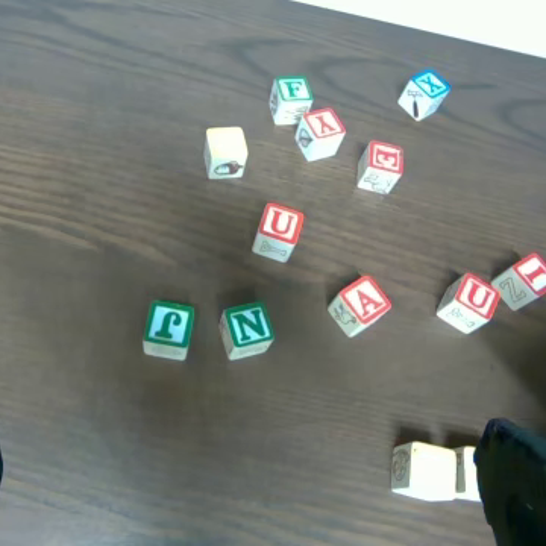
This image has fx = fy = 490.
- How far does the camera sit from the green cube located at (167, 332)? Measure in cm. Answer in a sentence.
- The depth of the green cube located at (167, 332) is 32.8 cm.
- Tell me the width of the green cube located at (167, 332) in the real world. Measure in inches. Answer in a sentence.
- The span of the green cube located at (167, 332) from edge to edge is 1.2 in.
